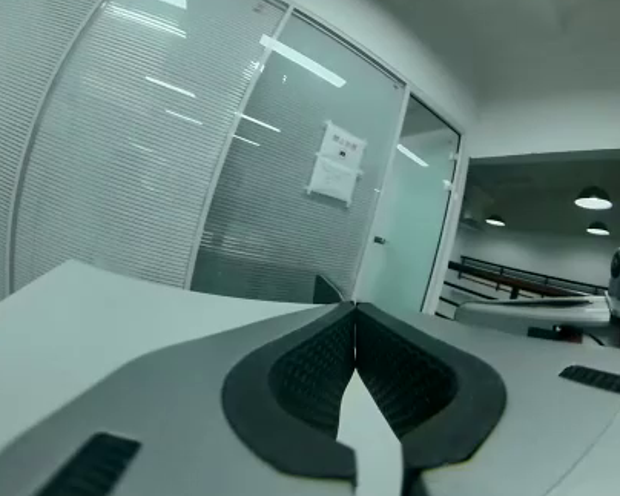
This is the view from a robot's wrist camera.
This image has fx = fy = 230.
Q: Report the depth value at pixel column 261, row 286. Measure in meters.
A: ~1.49 metres
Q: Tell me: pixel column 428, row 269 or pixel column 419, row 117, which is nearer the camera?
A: pixel column 419, row 117
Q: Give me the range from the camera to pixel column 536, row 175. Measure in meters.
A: ~3.60 metres
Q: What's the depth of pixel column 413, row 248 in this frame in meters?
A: ~2.25 metres
